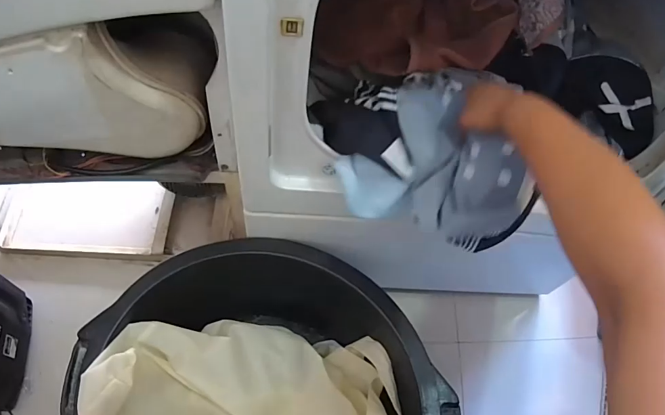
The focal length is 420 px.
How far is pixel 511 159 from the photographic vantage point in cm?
39.8

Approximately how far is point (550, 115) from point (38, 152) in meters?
0.686

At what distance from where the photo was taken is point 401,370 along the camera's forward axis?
60.0 centimetres

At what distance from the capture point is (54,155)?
551 millimetres

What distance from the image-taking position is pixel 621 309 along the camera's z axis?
20.6cm

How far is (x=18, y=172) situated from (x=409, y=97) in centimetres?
61.3

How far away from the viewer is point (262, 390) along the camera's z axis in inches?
22.36

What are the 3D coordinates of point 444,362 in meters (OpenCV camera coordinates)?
(0.237, 0.321, 0.810)

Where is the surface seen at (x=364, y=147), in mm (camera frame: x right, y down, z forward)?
(37, -70, 487)

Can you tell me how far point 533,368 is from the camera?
0.807 m

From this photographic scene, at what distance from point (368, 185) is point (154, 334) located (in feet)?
1.285

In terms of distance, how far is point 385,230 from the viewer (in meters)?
0.772

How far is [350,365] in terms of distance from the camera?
0.664 metres

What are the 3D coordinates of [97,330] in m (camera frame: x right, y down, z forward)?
(-0.364, 0.178, 0.547)

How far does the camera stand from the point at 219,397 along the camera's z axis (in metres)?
0.547
